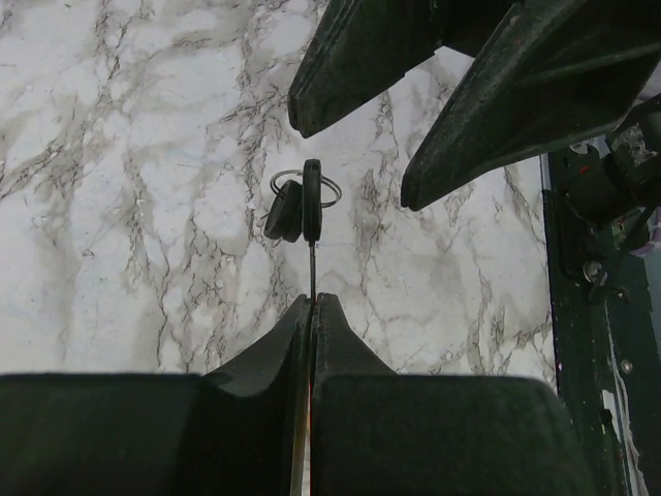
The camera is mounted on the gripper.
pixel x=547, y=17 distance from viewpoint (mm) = 86
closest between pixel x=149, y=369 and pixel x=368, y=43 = pixel x=368, y=43
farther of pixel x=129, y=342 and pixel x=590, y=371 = pixel x=590, y=371
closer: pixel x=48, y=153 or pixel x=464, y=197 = pixel x=48, y=153
